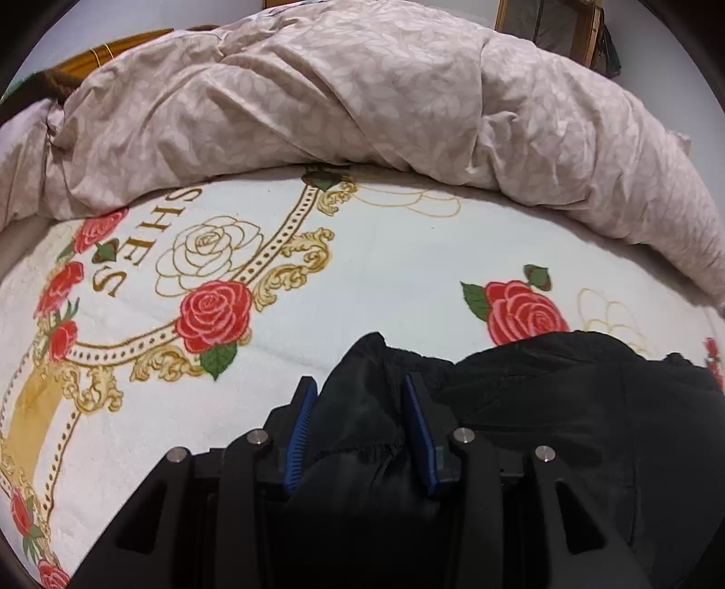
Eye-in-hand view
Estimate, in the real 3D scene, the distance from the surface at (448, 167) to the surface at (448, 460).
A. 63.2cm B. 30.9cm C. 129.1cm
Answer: B
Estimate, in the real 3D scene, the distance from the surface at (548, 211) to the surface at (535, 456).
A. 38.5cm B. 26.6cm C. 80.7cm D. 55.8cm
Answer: A
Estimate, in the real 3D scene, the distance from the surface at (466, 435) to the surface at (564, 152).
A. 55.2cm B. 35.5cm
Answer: B
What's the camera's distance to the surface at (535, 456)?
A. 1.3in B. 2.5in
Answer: B
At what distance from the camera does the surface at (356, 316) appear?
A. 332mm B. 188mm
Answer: B
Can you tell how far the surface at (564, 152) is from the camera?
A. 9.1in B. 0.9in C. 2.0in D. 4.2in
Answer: A
